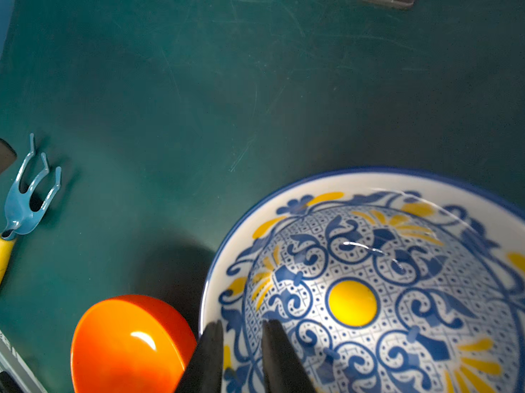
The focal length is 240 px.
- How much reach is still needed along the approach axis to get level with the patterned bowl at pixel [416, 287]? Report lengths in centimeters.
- 2.4cm.
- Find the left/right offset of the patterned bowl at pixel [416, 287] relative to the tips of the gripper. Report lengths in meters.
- Right: 0.081m.
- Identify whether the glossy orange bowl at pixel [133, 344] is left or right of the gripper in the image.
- Left.
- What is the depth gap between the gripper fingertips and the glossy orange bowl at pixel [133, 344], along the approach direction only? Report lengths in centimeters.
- 7.5cm.
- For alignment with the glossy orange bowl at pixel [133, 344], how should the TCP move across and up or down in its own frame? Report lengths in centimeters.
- Left: 9.6cm, down: 10.9cm.
